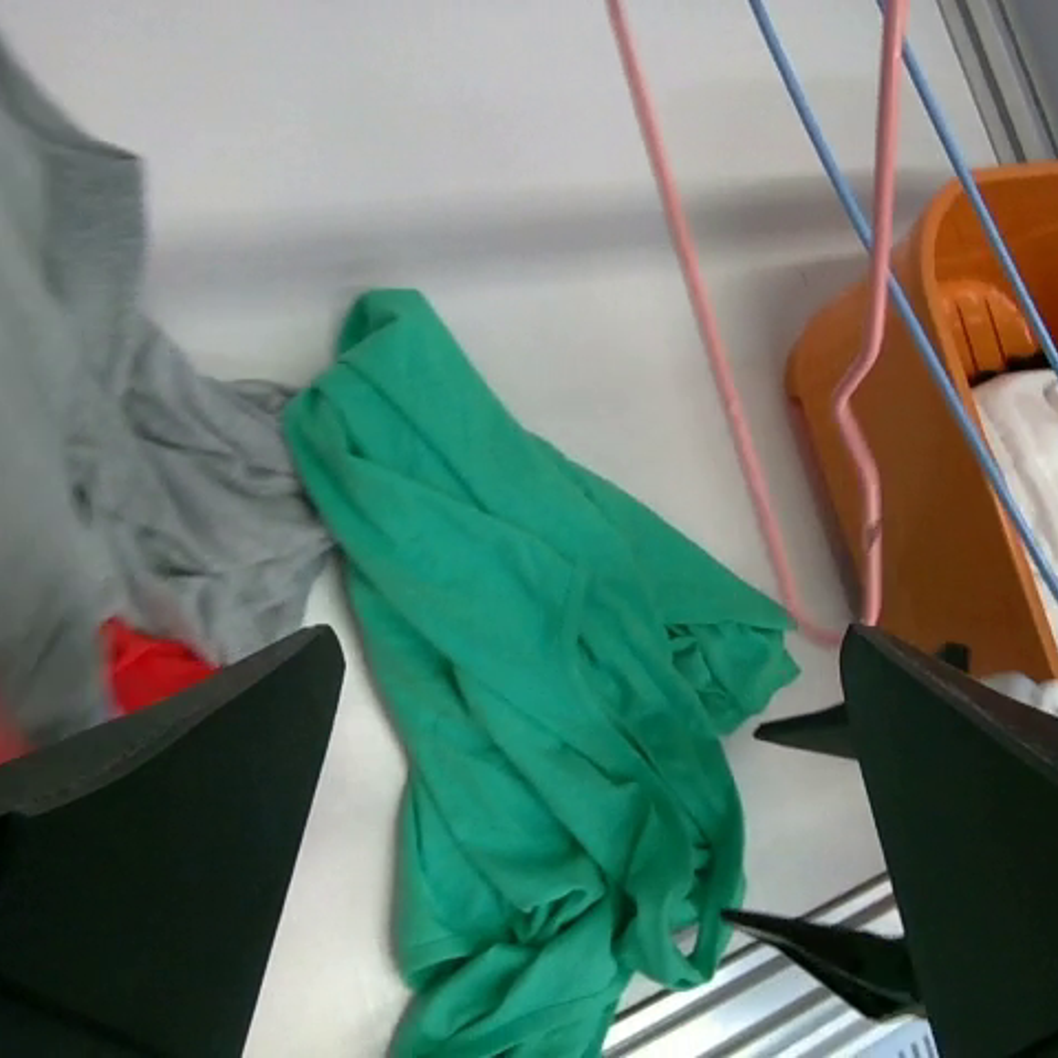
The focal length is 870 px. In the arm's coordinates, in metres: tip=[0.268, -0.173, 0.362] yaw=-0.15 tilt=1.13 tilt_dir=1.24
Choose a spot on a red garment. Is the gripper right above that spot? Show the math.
Red garment: pixel (148, 671)
Where the gripper would land: (367, 700)
Gap right in the picture ~ -0.105 m
Gap up in the picture ~ 0.010 m
Picture right, in the arm's axes = (cos(yaw), sin(yaw)) = (cos(-0.15), sin(-0.15)) = (0.989, -0.149)
Picture up, in the arm's axes = (-sin(yaw), cos(yaw)) = (0.149, 0.989)
Move = gap right * picture right + gap up * picture up = -0.105 * (0.989, -0.149) + 0.010 * (0.149, 0.989) = (-0.102, 0.026) m
New position = tip + move = (0.268, -0.173) + (-0.102, 0.026) = (0.166, -0.147) m
Distance to move = sqrt((-0.102)**2 + 0.026**2) = 0.105 m
Lined up (within 0.02 m)? 0.105 >= 0.02, so no
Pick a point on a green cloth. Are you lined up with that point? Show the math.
Green cloth: pixel (565, 655)
Where the gripper would land: (367, 700)
Gap right in the picture ~ 0.098 m
Gap up in the picture ~ 0.024 m
Picture right, in the arm's axes = (cos(yaw), sin(yaw)) = (cos(-0.15), sin(-0.15)) = (0.989, -0.149)
Picture up, in the arm's axes = (-sin(yaw), cos(yaw)) = (0.149, 0.989)
Move = gap right * picture right + gap up * picture up = 0.098 * (0.989, -0.149) + 0.024 * (0.149, 0.989) = (0.100, 0.009) m
New position = tip + move = (0.268, -0.173) + (0.100, 0.009) = (0.368, -0.164) m
Distance to move = sqrt(0.100**2 + 0.009**2) = 0.100 m
Lined up (within 0.02 m)? 0.100 >= 0.02, so no
